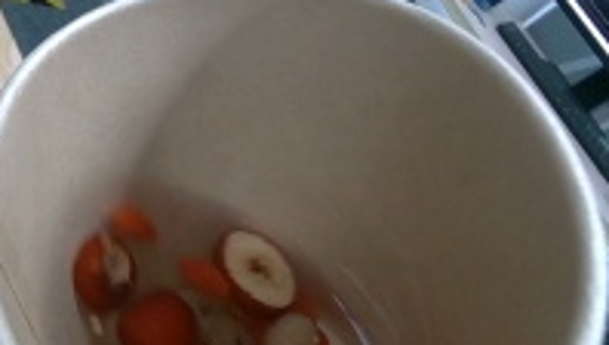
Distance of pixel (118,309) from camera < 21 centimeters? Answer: Yes.
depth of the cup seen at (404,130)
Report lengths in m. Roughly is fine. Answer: 0.11 meters.
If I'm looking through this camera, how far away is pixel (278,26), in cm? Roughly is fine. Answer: 10 centimeters.
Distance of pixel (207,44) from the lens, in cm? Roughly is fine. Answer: 10 centimeters.
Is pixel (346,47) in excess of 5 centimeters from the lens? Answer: Yes.
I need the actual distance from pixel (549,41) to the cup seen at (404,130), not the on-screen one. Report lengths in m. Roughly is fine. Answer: 2.11 meters.
